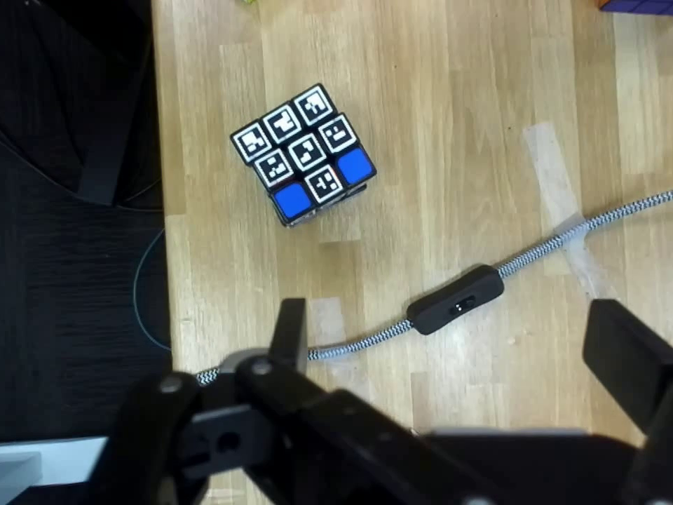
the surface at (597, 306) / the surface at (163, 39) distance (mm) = 285
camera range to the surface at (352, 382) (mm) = 320
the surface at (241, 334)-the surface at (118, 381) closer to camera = surface at (241, 334)
